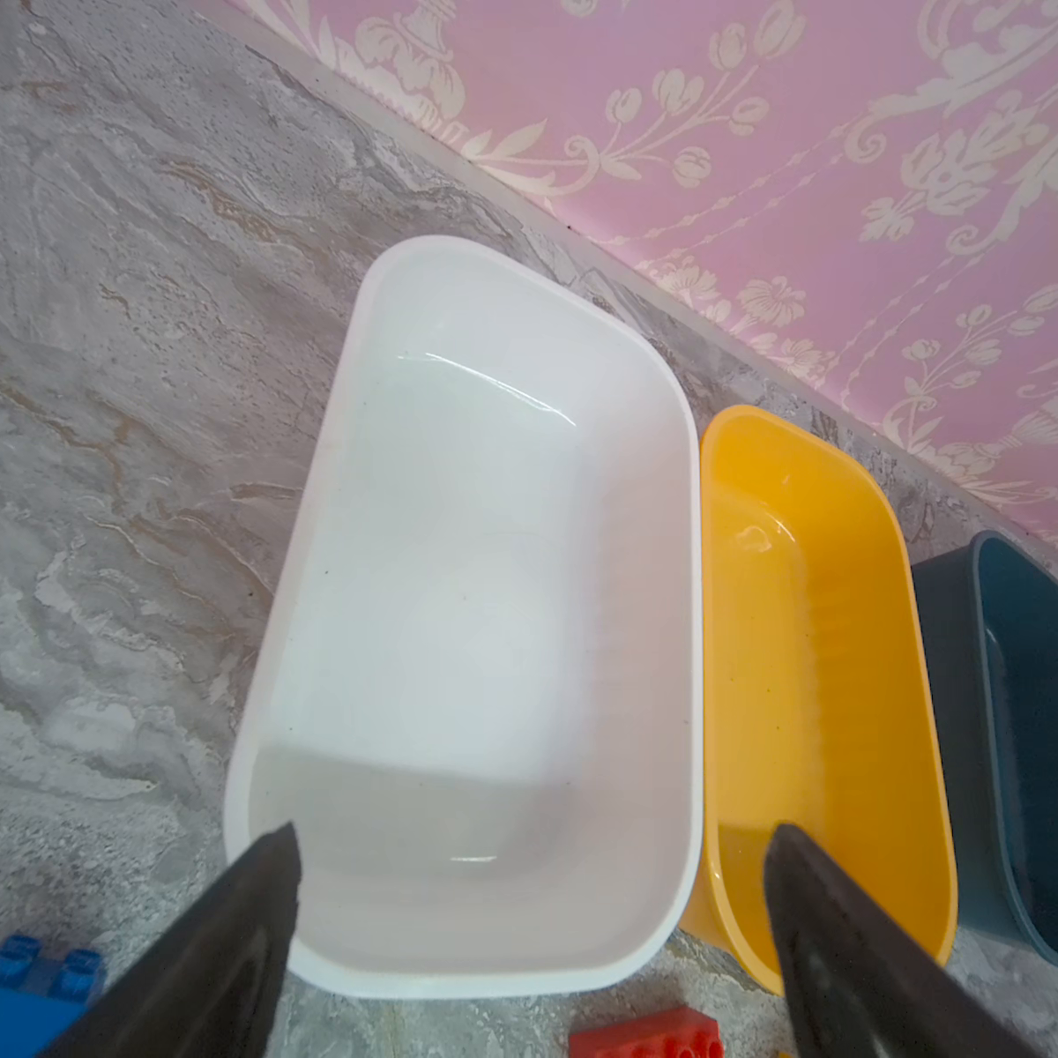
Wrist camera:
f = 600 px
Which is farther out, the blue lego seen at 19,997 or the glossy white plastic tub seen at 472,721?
the glossy white plastic tub
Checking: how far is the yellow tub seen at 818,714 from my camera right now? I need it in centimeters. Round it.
approximately 35 cm
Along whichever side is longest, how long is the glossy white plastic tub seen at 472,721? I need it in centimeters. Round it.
approximately 25 cm
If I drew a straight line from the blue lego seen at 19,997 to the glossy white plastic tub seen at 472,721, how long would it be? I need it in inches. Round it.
approximately 6 in
